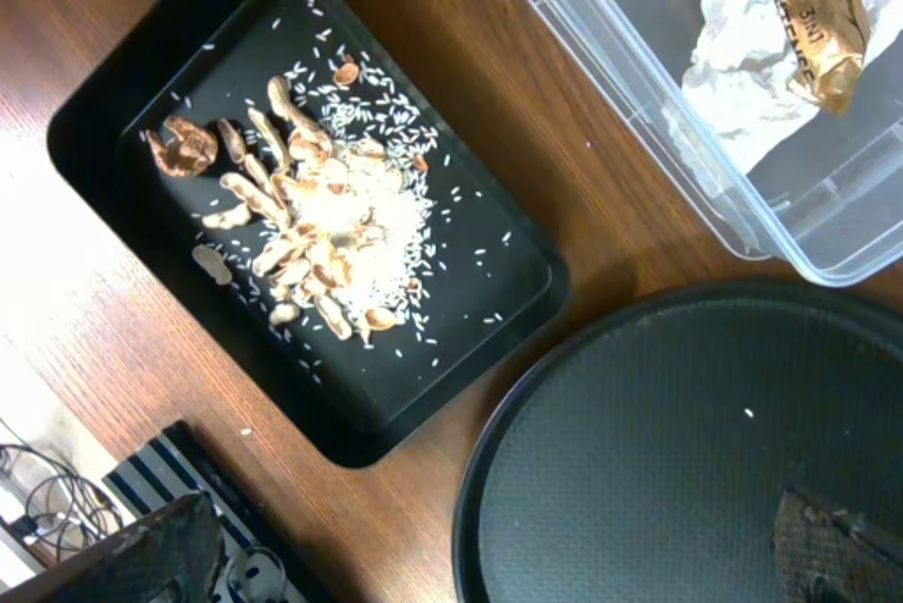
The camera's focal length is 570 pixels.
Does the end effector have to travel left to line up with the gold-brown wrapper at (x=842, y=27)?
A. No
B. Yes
A
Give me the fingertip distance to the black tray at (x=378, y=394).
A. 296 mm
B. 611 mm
A
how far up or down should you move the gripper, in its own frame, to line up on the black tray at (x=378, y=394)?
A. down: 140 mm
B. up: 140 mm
A
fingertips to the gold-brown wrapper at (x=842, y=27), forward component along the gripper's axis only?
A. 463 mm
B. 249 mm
B
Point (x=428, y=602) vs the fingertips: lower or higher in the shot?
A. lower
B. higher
A
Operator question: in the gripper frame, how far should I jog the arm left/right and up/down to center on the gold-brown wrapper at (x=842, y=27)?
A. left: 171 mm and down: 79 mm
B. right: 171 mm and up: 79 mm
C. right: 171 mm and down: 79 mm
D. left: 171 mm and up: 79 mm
B
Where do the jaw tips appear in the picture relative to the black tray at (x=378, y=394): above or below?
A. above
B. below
B
